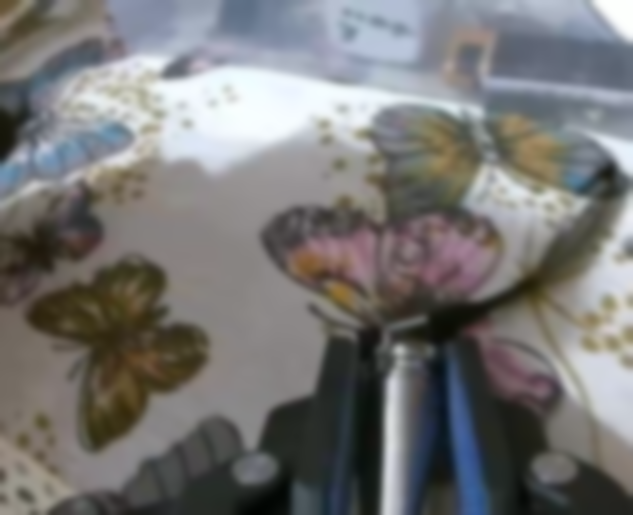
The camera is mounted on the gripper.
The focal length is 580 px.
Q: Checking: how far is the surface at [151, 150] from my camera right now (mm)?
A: 191 mm.
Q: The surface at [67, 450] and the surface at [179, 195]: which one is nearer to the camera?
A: The surface at [67, 450].
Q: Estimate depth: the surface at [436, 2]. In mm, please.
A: 153 mm.
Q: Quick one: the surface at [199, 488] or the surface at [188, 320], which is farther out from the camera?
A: The surface at [188, 320].
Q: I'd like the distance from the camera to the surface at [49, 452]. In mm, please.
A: 126 mm.
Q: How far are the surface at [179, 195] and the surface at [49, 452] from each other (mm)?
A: 85 mm.
